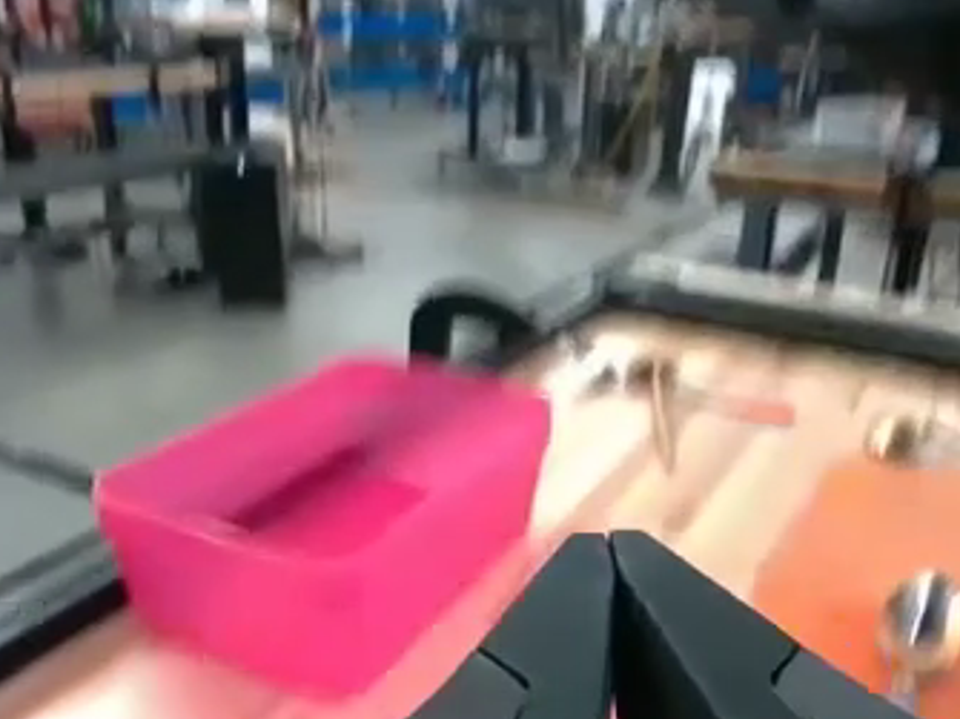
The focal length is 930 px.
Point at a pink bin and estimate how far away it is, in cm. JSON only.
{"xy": [305, 525], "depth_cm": 45.8}
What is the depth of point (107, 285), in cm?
385.0
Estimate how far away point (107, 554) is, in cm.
39.6
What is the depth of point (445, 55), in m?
5.380
